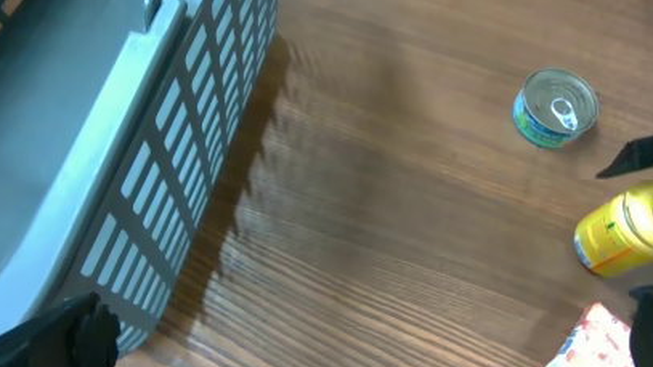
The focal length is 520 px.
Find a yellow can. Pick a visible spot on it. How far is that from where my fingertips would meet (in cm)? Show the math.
Where the fingertips would meet: pixel (368, 319), depth ~ 9.5 cm
Yellow can: pixel (626, 231), depth ~ 39.2 cm
Ahead = object depth - fingertip depth = 39.2 - 9.5 = 29.7 cm
Right of the fingertips ~ 19.3 cm
Down from the fingertips ~ 3.9 cm
Total distance = sqrt(ahead**2 + right**2 + down**2) = sqrt(29.7**2 + 19.3**2 + 3.9**2) = 35.6 cm
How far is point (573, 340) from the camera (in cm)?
39.7
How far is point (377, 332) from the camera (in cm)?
41.2
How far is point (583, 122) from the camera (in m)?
0.492
